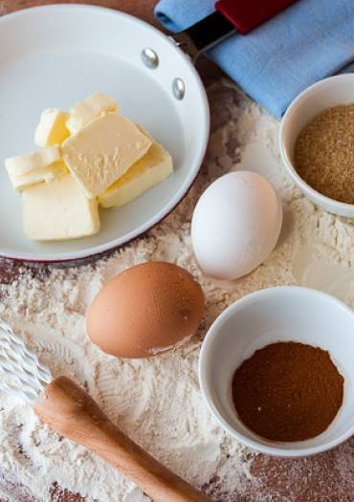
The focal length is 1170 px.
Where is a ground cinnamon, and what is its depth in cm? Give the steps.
Location: (288, 391)
Edges: (232, 396), (342, 386)
Apparent size = sqrt((342 - 232)^2 + (396 - 386)^2) = 110 px
True size ≈ 5.1 cm
Depth = focal length * true size / apparent size = 1170 * 5.1 / 110 = 54.2 cm
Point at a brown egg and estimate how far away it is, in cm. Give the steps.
Location: (145, 311)
Edges: (88, 335), (200, 288)
Apparent size = sqrt((200 - 88)^2 + (335 - 288)^2) = 121 px
True size ≈ 5.6 cm
Depth = focal length * true size / apparent size = 1170 * 5.6 / 121 = 54.1 cm
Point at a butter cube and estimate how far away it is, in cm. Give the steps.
Location: (103, 152)
Edges: (73, 175), (137, 127)
Apparent size = sqrt((137 - 73)^2 + (175 - 127)^2) = 80 px
True size ≈ 4.2 cm
Depth = focal length * true size / apparent size = 1170 * 4.2 / 80 = 61.4 cm
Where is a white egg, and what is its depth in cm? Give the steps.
Location: (235, 225)
Edges: (215, 277), (255, 173)
Apparent size = sqrt((255 - 215)^2 + (277 - 173)^2) = 111 px
True size ≈ 5.4 cm
Depth = focal length * true size / apparent size = 1170 * 5.4 / 111 = 56.9 cm
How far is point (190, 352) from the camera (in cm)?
56.9
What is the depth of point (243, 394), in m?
0.54
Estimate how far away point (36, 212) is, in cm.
60.8
